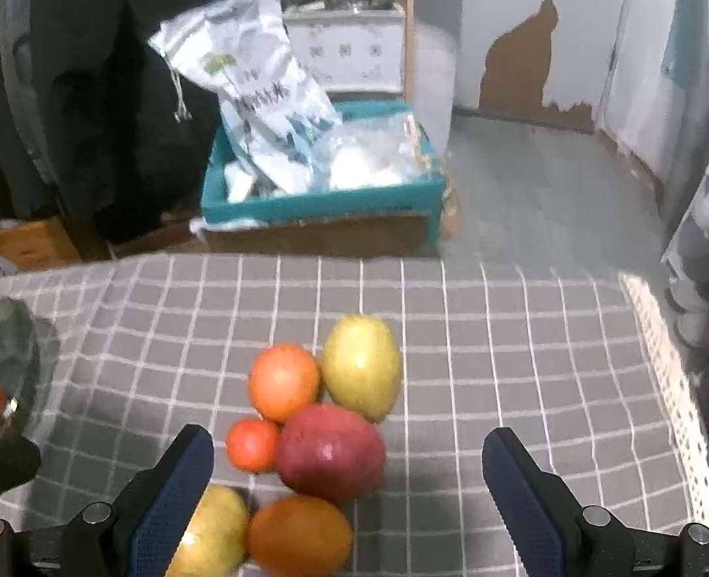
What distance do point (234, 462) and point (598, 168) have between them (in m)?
1.60

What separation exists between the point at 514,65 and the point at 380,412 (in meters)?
1.60

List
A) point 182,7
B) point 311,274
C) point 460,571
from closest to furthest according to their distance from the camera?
1. point 460,571
2. point 311,274
3. point 182,7

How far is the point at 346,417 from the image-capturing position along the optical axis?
0.25m

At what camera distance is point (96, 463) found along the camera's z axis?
0.26 m

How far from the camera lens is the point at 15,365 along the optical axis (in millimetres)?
342

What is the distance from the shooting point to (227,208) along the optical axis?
0.53 metres

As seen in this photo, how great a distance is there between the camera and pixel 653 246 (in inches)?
40.39

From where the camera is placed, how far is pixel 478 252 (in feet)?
3.21

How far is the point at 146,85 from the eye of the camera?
1.851ft

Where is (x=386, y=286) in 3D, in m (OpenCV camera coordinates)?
(0.031, -0.002, 0.385)

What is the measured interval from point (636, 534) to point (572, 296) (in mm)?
346

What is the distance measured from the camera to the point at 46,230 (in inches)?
30.48

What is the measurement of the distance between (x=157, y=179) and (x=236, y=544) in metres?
0.70

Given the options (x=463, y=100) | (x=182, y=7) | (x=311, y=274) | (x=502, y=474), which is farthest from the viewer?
(x=463, y=100)

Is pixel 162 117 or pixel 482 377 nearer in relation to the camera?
pixel 482 377

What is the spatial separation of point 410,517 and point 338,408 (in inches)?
4.04

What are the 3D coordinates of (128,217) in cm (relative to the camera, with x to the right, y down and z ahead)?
(-53.3, -18.0, 84.3)

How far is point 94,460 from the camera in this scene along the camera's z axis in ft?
0.87

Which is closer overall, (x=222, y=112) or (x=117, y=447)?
(x=117, y=447)

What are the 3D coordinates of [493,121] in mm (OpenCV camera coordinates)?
(582, -714, 1533)

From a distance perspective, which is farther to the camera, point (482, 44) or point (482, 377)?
point (482, 44)

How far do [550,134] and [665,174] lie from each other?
525mm
